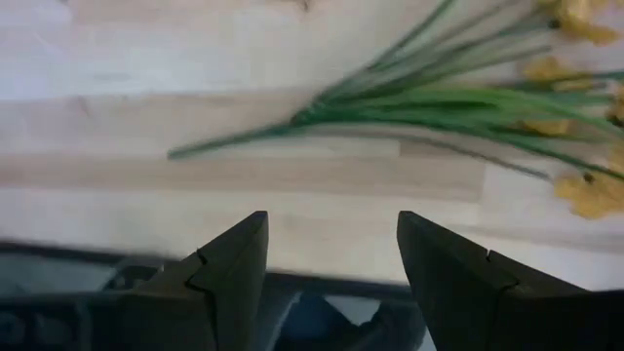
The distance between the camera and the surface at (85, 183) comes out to 10.1 in.
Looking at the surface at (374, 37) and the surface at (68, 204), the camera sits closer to the surface at (374, 37).
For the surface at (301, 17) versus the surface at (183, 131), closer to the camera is the surface at (301, 17).
